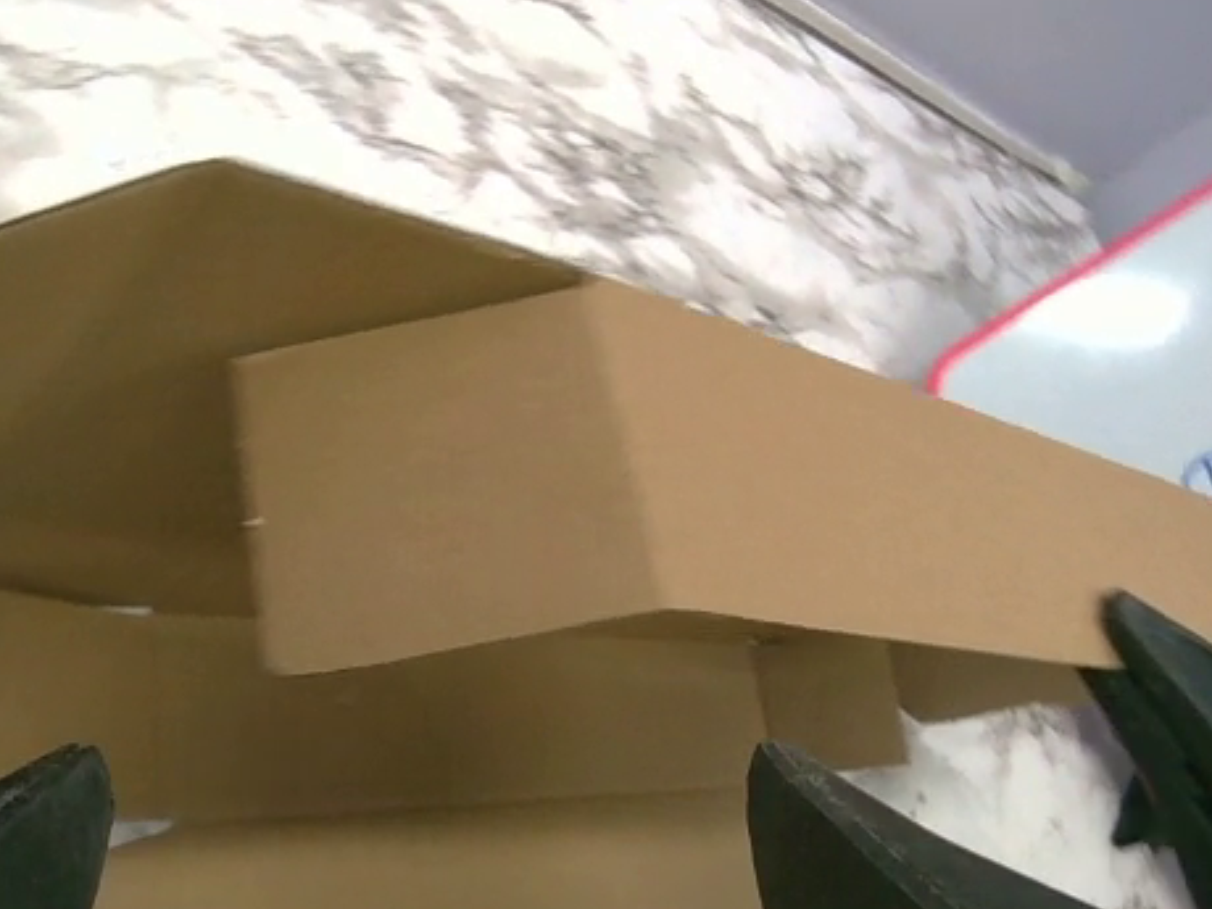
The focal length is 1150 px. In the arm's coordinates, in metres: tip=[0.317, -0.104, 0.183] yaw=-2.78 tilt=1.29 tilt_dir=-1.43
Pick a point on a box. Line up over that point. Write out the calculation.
Box: at (433, 538)
Spot straight below the gripper: (20, 892)
Error right in the image ≈ 0.006 m
Error up in the image ≈ 0.037 m
Image right, in the arm's axes = (cos(yaw), sin(yaw)) = (cos(-2.78), sin(-2.78)) = (-0.935, -0.354)
Image up, in the arm's axes = (-sin(yaw), cos(yaw)) = (0.354, -0.935)
Move = error right × image right + error up × image up = 0.006 × (-0.935, -0.354) + 0.037 × (0.354, -0.935) = (0.007, -0.037) m
Goal = tip + move = (0.317, -0.104) + (0.007, -0.037) = (0.324, -0.141) m
Distance to move = √(0.007² + (-0.037)²) = 0.038 m
Lined up already (within 0.02 m)? 0.038 ≥ 0.02, so no
